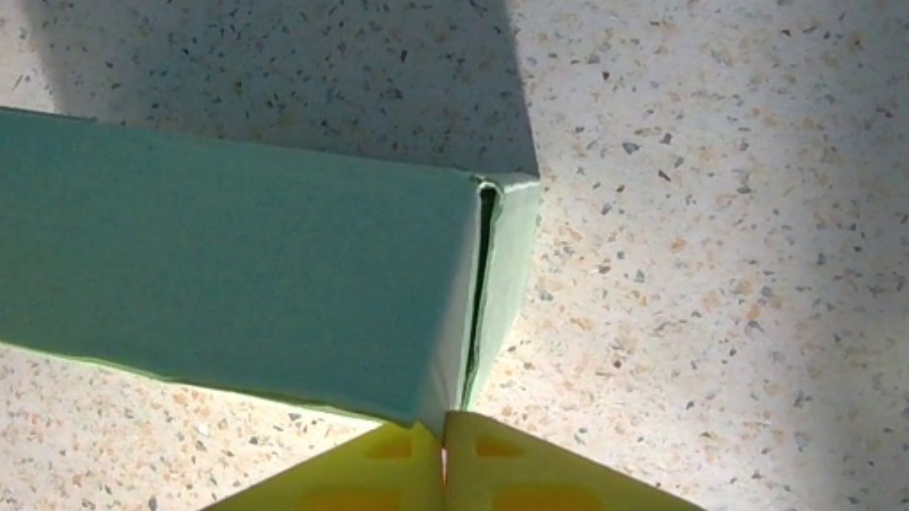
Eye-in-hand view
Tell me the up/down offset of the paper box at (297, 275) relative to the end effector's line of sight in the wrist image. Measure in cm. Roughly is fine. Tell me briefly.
2 cm up.

